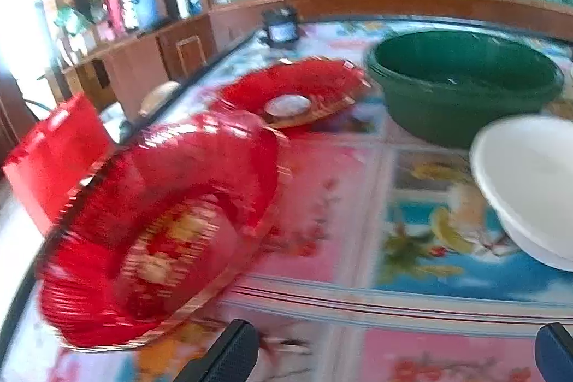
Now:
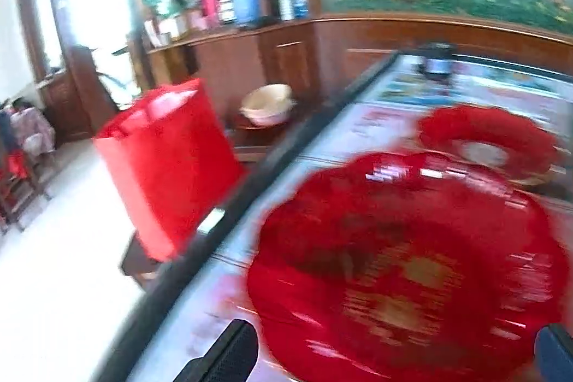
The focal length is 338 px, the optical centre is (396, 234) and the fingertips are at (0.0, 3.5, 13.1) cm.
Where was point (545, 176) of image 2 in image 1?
[331, 111]
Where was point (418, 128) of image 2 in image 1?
[222, 95]
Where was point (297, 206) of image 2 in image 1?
[89, 192]
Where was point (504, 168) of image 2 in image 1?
[301, 115]
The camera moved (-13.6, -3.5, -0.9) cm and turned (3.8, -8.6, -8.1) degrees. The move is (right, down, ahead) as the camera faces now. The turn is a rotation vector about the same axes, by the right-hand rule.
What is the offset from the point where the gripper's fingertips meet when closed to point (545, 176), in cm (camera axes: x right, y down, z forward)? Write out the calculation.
Match in image 1: (331, 111)
Lens distortion: too large to triangulate
Estimated depth ≈ 28.2 cm
Right of the camera ≈ 13.6 cm
Down from the camera ≈ -5.3 cm
Offset = (right, down, depth) − fingertips = (13.6, -5.3, 28.2) − (0.0, 3.5, 13.1) = (13.6, -8.8, 15.1) cm
Would the fingertips close on that exact spot? no
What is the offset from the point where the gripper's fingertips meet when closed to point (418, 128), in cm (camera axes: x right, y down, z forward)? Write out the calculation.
Match in image 1: (222, 95)
Lens distortion: too large to triangulate
Estimated depth ≈ 33.9 cm
Right of the camera ≈ 2.4 cm
Down from the camera ≈ -11.0 cm
Offset = (right, down, depth) − fingertips = (2.4, -11.0, 33.9) − (0.0, 3.5, 13.1) = (2.4, -14.5, 20.8) cm
Would the fingertips close on that exact spot? no
